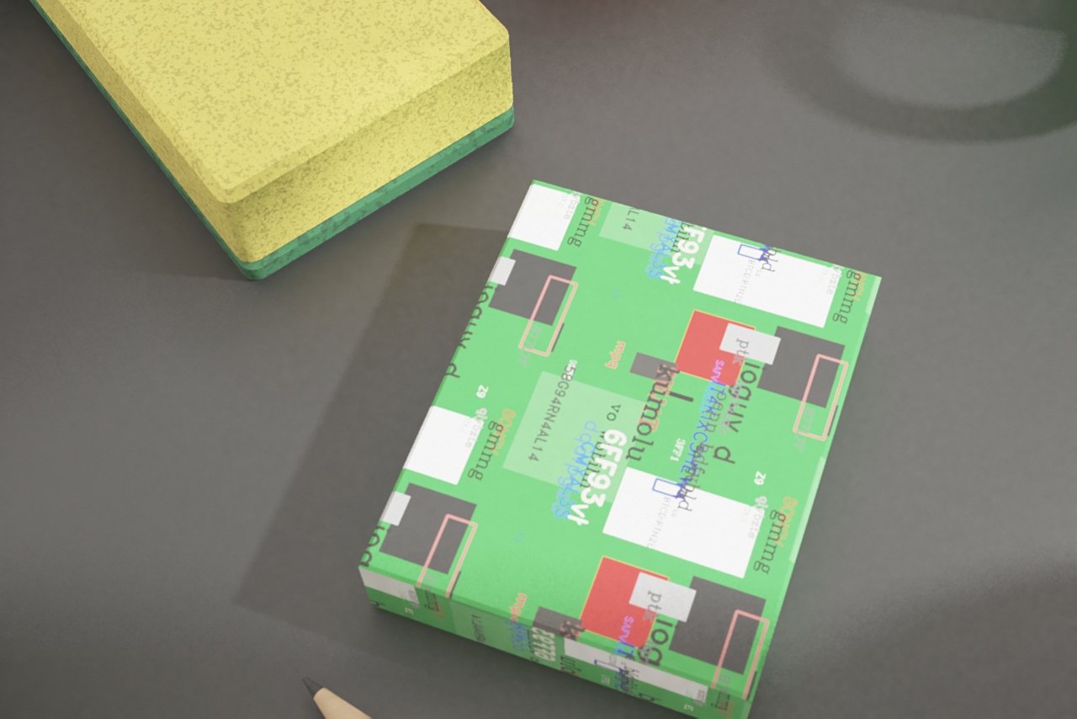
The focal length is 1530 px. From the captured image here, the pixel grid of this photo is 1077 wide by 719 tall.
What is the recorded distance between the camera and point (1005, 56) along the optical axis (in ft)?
1.182

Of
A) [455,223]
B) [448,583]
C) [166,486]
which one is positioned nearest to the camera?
[448,583]

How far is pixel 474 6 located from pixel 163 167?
0.262 ft

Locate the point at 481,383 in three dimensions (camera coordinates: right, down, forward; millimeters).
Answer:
(-11, 5, 297)

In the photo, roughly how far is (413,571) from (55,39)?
17.7 centimetres

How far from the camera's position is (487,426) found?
0.292 meters

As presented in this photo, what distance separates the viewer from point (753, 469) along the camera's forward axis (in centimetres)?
28.6

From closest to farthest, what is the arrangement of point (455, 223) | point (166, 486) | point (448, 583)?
point (448, 583)
point (166, 486)
point (455, 223)

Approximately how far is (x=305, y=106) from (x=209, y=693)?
0.395 ft

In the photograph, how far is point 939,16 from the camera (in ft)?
1.204

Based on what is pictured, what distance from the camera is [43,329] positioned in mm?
330

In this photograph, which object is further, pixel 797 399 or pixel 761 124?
pixel 761 124

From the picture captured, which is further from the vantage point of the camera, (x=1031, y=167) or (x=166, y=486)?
(x=1031, y=167)

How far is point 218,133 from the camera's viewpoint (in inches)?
12.41

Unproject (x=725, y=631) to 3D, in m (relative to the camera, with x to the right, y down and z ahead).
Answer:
(0.033, 0.048, 0.270)

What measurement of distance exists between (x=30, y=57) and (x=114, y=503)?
0.124 metres

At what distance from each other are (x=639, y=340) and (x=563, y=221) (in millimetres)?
32

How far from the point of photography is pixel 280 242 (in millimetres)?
329

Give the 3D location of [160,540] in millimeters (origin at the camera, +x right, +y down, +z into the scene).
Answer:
(-76, 36, 305)

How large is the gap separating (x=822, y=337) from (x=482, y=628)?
0.087 meters

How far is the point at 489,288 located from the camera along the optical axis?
0.307m

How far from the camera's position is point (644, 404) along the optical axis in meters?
0.293
